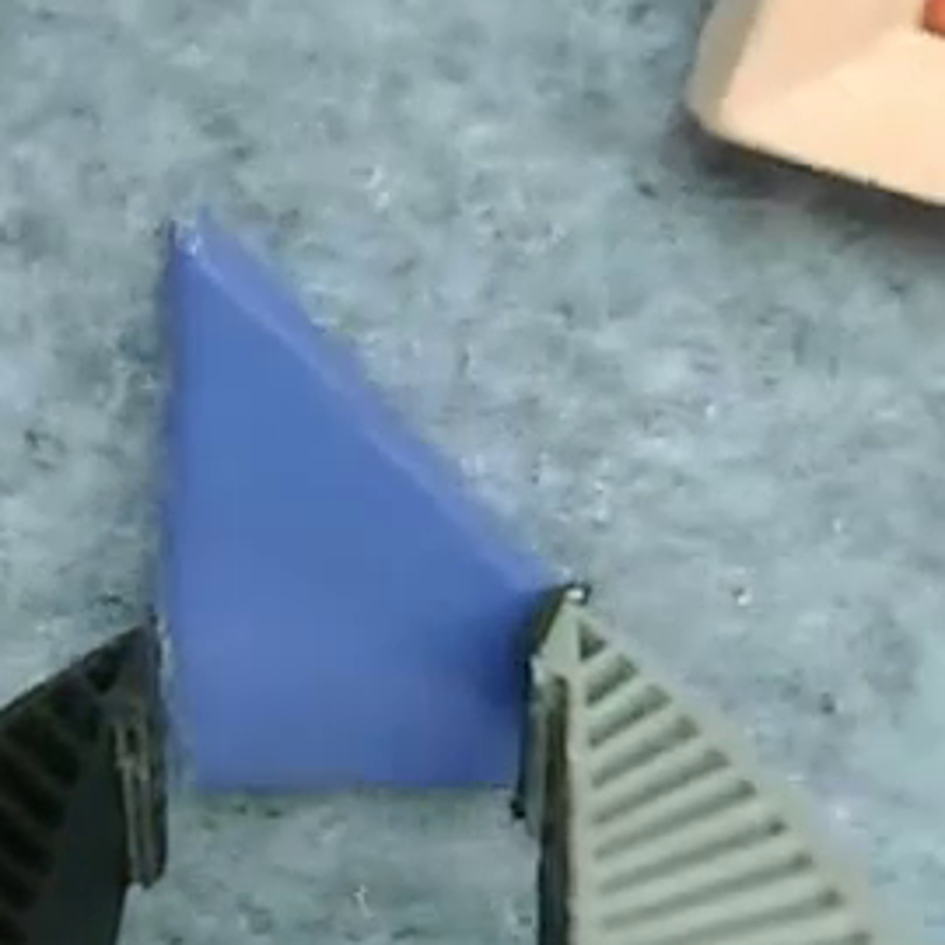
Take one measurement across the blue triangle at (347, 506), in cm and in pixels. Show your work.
Physical span ≈ 2.5 cm
Edge pixels: (160, 504), (489, 508)
Apparent span = √((489 − 160)² + (508 − 504)²) = 329 px
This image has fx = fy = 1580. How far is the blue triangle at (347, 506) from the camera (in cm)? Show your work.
Distance = focal length × physical span ÷ apparent span = 1580 × 2.5 ÷ 329 = 12.0 cm
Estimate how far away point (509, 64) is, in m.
0.110
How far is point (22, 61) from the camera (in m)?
0.110
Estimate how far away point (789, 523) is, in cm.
12.6
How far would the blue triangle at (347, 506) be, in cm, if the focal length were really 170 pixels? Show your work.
Distance = focal length × physical span ÷ apparent span = 170 × 2.5 ÷ 329 = 1.3 cm
